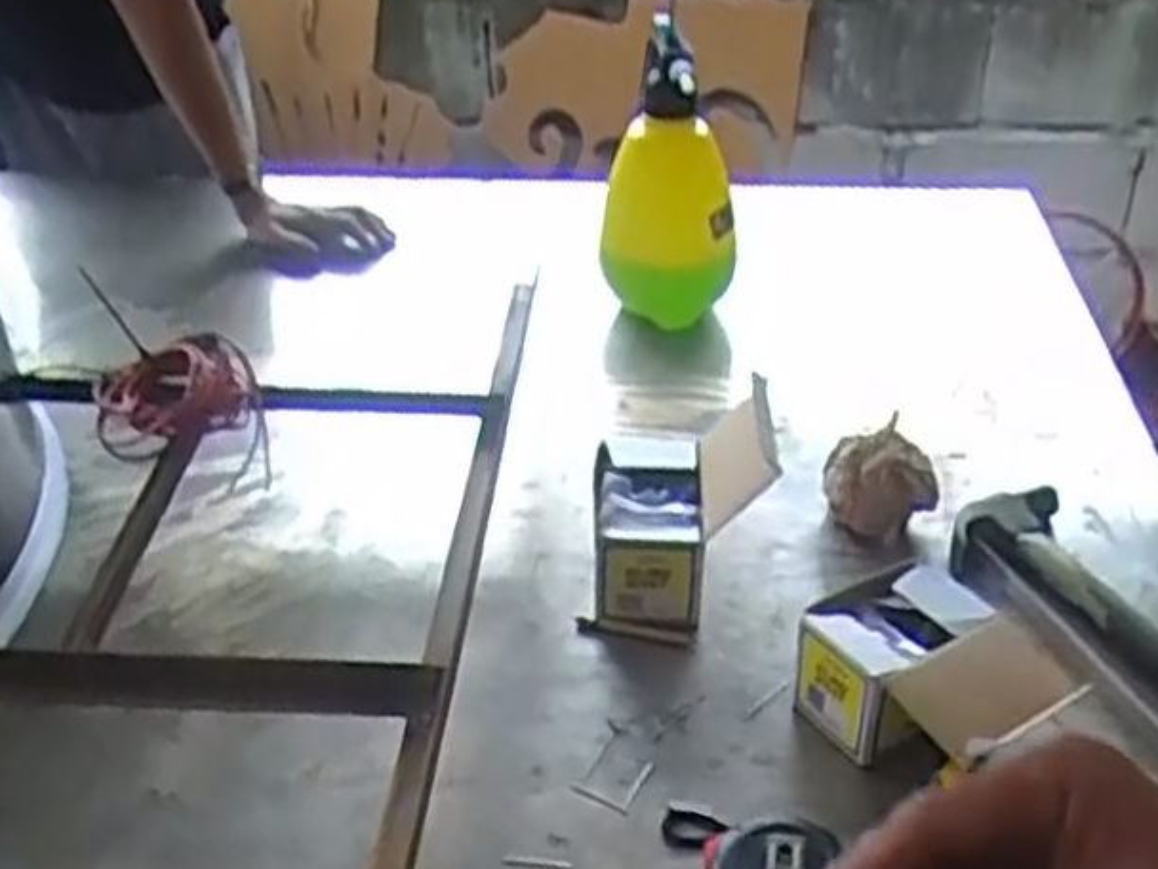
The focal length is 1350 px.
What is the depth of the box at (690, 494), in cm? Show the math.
Opposite edges: (759, 374), (580, 629)
Actual size ≈ 23.1 cm
Size in the image = √((759 − 580)² + (629 − 374)²) = 312 px
Distance from the camera = focal length × actual size / size in the image = 1350 × 23.1 / 312 = 100.0 cm
